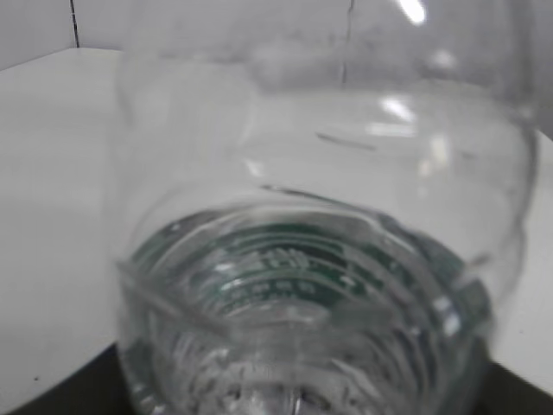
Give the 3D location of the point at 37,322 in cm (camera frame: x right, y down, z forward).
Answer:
(-10.4, 5.6, 18.6)

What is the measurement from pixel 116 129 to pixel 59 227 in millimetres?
155

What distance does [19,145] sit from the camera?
0.340m

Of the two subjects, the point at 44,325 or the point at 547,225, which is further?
the point at 547,225

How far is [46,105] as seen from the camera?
0.418 m

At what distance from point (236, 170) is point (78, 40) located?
1.440 feet

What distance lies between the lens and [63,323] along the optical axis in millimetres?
187

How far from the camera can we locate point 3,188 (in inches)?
11.13

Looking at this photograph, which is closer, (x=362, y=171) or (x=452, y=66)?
(x=362, y=171)

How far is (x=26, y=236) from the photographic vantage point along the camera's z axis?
24.1cm

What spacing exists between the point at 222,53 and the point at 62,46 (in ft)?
0.755

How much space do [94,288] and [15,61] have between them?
0.432m

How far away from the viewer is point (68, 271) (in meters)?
0.219

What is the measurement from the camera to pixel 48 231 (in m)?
0.247

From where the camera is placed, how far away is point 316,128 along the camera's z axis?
41.1 centimetres

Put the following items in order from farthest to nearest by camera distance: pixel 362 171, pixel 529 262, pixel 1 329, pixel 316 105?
pixel 316 105 > pixel 362 171 > pixel 529 262 > pixel 1 329

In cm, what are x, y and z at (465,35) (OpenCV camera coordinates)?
(25.4, -21.3, 57.8)

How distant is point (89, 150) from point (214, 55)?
0.895ft

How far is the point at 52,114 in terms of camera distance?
40.1 centimetres

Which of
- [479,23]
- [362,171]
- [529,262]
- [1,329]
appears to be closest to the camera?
[1,329]

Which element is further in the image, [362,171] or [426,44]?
[426,44]

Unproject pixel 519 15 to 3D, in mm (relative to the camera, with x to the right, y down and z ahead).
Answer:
(322, -236, 568)

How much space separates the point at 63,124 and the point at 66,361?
272 mm
